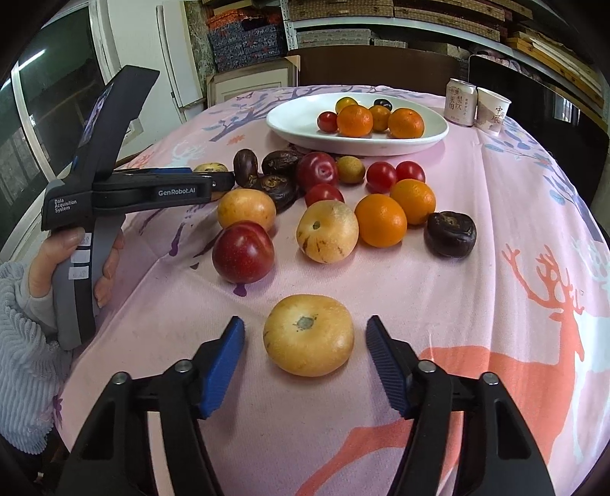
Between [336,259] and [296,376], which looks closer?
[296,376]

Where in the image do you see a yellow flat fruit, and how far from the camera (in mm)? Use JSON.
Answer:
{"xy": [309, 335], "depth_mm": 98}

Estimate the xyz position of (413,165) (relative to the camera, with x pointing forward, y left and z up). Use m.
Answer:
(0.187, -0.098, 0.087)

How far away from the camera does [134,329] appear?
0.139m

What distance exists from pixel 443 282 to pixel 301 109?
1.154ft

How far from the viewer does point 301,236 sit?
0.486ft

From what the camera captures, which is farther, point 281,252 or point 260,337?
point 281,252

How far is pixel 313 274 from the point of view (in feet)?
0.509

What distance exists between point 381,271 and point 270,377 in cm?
9.5

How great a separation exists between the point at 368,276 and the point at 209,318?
0.353 feet

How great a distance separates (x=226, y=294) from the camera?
152 millimetres

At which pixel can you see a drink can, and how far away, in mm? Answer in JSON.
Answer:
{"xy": [461, 101], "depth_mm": 284}

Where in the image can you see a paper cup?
(492, 110)

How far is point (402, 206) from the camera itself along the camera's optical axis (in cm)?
15.9

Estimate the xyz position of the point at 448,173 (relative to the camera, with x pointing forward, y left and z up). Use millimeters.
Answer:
(214, -159, 97)

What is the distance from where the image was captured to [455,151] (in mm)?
249

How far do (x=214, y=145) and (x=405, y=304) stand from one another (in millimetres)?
365

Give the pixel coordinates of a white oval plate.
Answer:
(290,126)

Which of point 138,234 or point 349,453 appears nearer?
point 349,453

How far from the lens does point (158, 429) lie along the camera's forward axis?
91 millimetres

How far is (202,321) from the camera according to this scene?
5.52 inches
